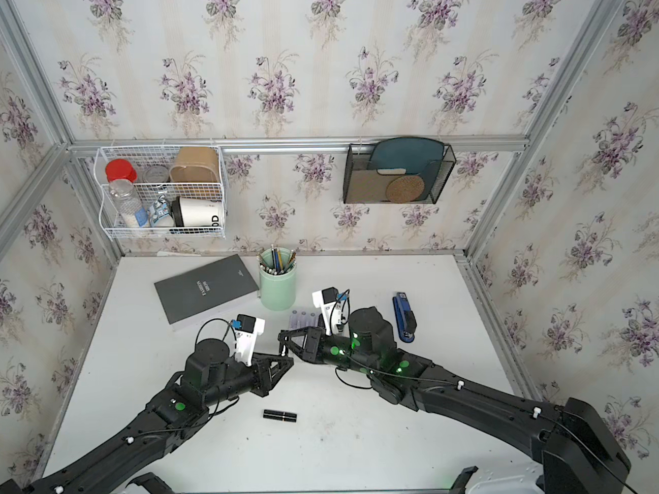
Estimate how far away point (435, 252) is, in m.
1.269
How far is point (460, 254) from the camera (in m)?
1.268
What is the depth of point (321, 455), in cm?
83.5
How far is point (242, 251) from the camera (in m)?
1.266
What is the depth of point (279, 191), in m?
1.103
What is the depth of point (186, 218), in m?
0.932
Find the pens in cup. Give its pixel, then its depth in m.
(273, 264), 1.041 m
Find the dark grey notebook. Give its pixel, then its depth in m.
(183, 295), 1.072 m
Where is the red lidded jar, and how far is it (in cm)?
(116, 169), 93.3 cm
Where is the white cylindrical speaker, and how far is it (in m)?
(188, 211), 0.946 m
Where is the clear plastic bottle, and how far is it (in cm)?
(127, 200), 87.8 cm
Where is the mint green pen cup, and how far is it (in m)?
(277, 266), 1.061 m
